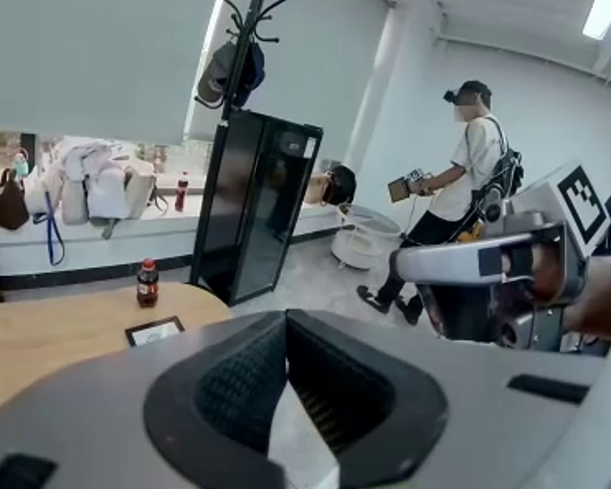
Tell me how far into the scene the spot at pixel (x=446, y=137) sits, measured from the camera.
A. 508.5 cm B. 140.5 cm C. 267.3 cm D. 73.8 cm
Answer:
C
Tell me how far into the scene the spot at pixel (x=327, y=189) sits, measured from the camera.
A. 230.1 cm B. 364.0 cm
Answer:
A
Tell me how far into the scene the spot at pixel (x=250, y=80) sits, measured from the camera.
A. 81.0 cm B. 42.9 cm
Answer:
A
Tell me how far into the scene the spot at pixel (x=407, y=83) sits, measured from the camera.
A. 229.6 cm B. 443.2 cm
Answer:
A
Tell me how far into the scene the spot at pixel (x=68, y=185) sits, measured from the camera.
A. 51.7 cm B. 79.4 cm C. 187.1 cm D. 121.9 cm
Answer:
B
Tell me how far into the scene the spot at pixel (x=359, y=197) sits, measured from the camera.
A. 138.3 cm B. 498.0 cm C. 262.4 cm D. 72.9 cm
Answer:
C
